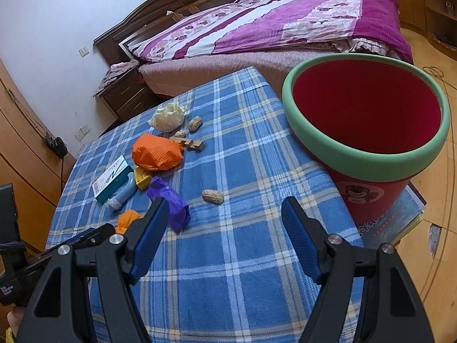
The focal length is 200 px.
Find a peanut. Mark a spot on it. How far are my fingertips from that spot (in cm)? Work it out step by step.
Where the fingertips would meet: pixel (226, 203), depth ≈ 12.9 cm
Peanut: pixel (212, 196), depth ≈ 22.1 cm
Forward = object depth - fingertip depth = 22.1 - 12.9 = 9.2 cm
Right of the fingertips ≈ -1.4 cm
Down from the fingertips ≈ 1.8 cm
Distance = √(forward² + right² + down²) = √(9.2² + (-1.4)² + 1.8²) = 9.5 cm
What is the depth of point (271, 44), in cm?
71.2
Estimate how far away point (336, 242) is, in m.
0.07
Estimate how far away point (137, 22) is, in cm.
170.7
